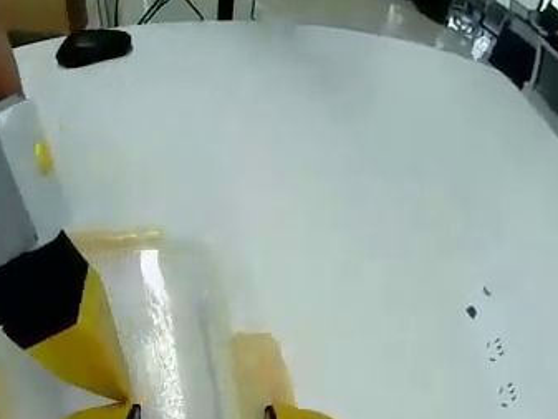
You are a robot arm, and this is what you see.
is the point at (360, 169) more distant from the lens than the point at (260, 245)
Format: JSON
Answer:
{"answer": true}
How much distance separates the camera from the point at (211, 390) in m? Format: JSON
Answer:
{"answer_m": 0.188}
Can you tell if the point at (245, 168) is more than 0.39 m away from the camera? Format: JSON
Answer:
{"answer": false}
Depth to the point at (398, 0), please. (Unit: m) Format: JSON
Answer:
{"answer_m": 3.671}
